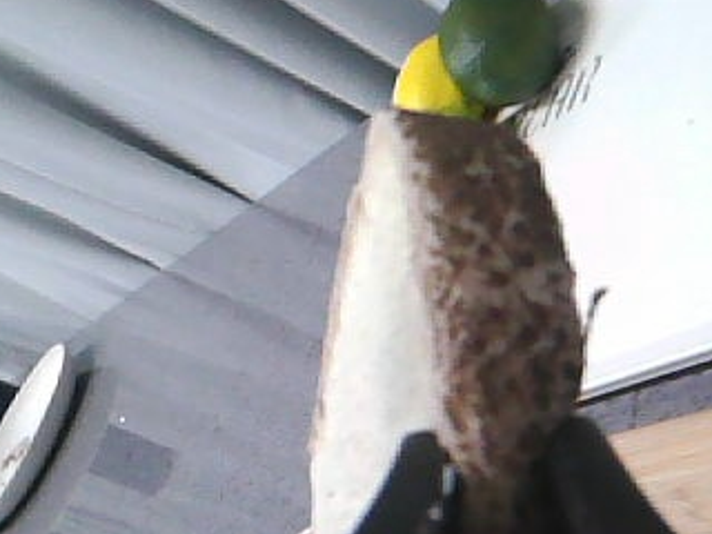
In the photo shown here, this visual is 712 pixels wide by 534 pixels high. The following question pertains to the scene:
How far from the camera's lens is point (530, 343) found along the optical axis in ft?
0.34

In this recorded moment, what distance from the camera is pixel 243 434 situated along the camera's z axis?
74.1 cm

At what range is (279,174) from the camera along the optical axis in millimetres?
949

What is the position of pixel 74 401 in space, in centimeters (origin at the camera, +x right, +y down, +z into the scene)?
(-31.1, 14.9, 129.6)

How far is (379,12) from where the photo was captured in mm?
782

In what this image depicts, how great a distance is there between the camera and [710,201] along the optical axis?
0.40m

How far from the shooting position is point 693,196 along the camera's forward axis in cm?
41.2

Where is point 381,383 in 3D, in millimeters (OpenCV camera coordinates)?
(3, 14, 136)

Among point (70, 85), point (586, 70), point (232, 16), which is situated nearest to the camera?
point (586, 70)

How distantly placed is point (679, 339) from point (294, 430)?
0.33 m

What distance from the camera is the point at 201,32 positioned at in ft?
2.83

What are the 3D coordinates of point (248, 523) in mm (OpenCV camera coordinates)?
(-61, 149, 661)

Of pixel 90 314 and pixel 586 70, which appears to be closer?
pixel 586 70

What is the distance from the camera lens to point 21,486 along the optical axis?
124.2 cm

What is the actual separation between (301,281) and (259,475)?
0.491ft

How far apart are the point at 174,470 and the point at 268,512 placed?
0.692ft

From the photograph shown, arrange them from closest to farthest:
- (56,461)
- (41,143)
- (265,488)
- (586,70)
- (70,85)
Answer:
(586,70) < (265,488) < (70,85) < (41,143) < (56,461)

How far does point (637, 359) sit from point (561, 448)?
306mm

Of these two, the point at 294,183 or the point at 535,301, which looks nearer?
the point at 535,301

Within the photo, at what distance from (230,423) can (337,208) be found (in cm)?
16.5

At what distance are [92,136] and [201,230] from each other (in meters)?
0.15

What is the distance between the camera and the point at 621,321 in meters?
0.42

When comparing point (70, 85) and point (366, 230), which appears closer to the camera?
point (366, 230)
